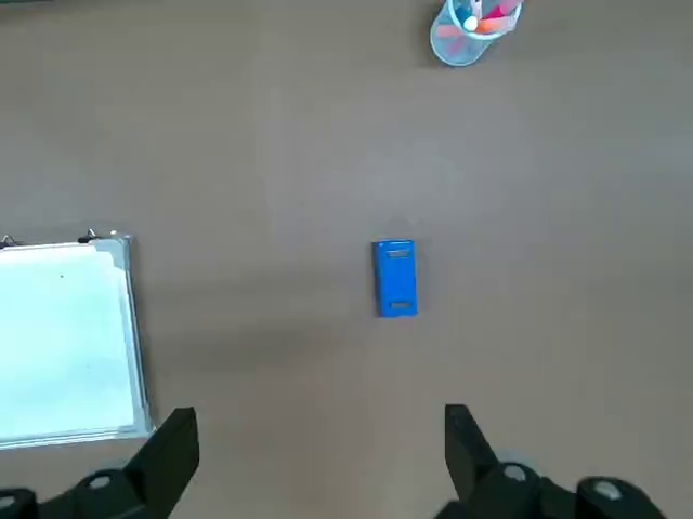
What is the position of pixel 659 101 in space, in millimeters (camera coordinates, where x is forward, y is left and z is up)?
(604, -453, 233)

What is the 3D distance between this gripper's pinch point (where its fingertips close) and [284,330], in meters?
0.47

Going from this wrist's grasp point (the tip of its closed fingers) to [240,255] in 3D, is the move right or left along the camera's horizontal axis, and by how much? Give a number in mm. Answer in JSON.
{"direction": "left", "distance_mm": 146}

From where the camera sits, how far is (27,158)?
1.904ft

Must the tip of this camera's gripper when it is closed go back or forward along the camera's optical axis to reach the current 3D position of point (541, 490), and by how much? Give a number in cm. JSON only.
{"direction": "back", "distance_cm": 6.5}

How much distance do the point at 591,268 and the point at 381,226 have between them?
0.32m

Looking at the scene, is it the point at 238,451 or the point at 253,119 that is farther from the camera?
the point at 238,451

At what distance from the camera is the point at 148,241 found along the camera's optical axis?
598mm

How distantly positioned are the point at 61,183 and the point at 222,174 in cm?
22.7

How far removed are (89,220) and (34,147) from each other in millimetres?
122

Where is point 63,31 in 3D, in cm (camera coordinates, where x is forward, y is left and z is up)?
(56.6, 38.6, 31.2)

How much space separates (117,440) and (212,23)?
0.62 meters

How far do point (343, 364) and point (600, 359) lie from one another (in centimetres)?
39.5

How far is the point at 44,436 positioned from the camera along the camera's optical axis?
0.61 m

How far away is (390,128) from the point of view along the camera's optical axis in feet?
1.95

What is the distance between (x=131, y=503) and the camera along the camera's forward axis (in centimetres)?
8.9

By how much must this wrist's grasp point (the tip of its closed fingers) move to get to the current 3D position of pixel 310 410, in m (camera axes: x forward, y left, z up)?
(0.476, 0.048, -0.171)

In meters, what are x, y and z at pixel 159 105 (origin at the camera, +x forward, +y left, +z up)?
(0.580, 0.262, 0.218)

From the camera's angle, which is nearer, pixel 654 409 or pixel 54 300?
pixel 54 300

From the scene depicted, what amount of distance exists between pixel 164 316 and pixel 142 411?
14.3 cm

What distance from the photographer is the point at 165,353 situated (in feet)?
2.02

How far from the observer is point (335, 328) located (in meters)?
0.62

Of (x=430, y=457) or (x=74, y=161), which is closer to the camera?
(x=74, y=161)

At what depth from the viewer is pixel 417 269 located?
0.62m

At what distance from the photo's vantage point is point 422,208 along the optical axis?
608mm
